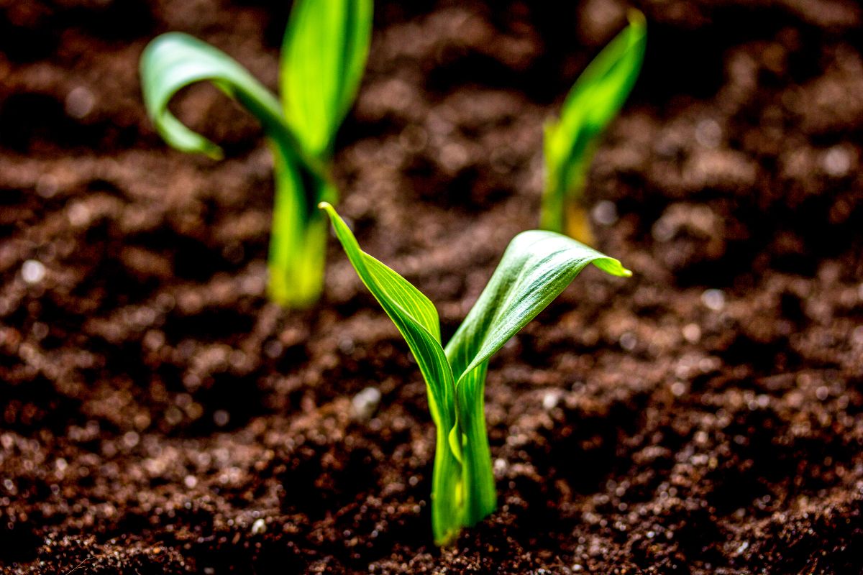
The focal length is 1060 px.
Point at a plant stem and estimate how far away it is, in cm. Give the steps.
Position in the image: (297, 232)
Edge pixels: (297, 158), (297, 307)
Size in the image = 307 − 158 = 149 px
True size ≈ 3.6 cm
Depth = focal length × true size ÷ size in the image = 1060 × 3.6 ÷ 149 = 25.6 cm
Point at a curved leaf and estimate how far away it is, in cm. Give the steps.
Position in the image: (428, 362)
Edge pixels: (325, 202), (457, 530)
Size in the image = √((457 − 325)² + (530 − 202)²) = 354 px
True size ≈ 6.1 cm
Depth = focal length × true size ÷ size in the image = 1060 × 6.1 ÷ 354 = 18.3 cm
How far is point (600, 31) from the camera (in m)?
0.324
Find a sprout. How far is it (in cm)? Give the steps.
Position in the image: (470, 354)
Edge pixels: (434, 538), (517, 236)
Size in the image = √((517 − 434)² + (538 − 236)²) = 313 px
True size ≈ 5.4 cm
Depth = focal length × true size ÷ size in the image = 1060 × 5.4 ÷ 313 = 18.3 cm
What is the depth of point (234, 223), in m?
0.284
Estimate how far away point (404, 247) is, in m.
0.278
